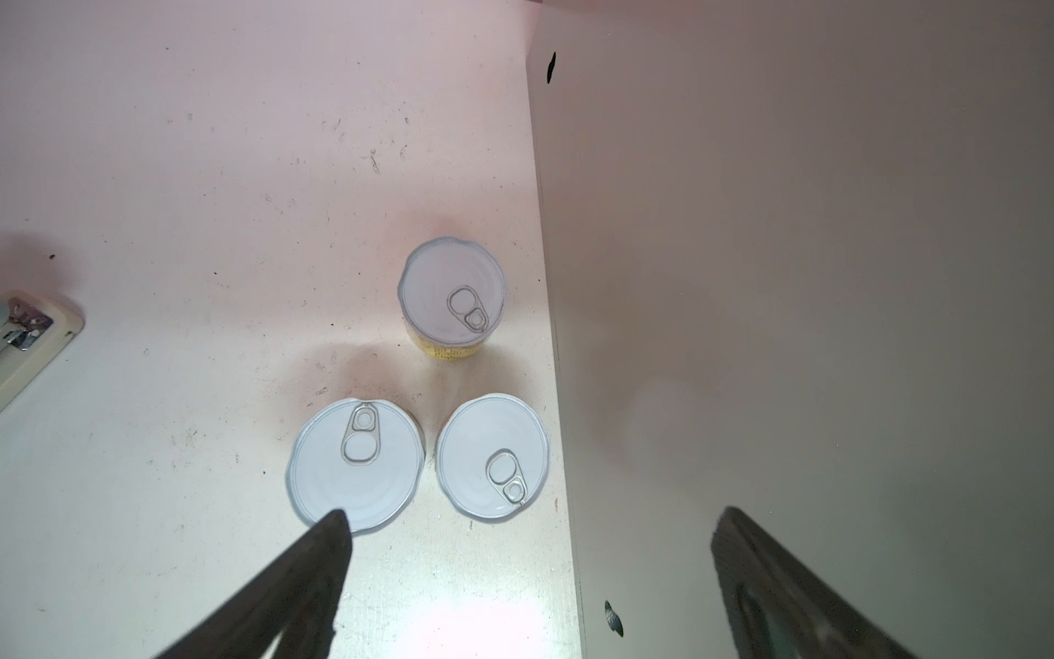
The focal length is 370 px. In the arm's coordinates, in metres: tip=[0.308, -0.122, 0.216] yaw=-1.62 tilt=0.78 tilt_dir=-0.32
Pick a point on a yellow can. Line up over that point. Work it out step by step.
Yellow can: pixel (452, 284)
Spot straight below the gripper: (464, 478)
Gap right in the picture ≈ -0.015 m
Gap up in the picture ≈ 0.117 m
Picture right, in the arm's axes = (cos(yaw), sin(yaw)) = (cos(-1.62), sin(-1.62)) = (-0.049, -0.999)
Picture up, in the arm's axes = (-sin(yaw), cos(yaw)) = (0.999, -0.049)
Move = gap right × picture right + gap up × picture up = -0.015 × (-0.049, -0.999) + 0.117 × (0.999, -0.049) = (0.118, 0.009) m
New position = tip + move = (0.308, -0.122) + (0.118, 0.009) = (0.426, -0.113) m
Length of the move = √(0.118² + 0.009²) = 0.118 m
Lined up before moving (within 0.02 m)? 0.118 ≥ 0.02, so no
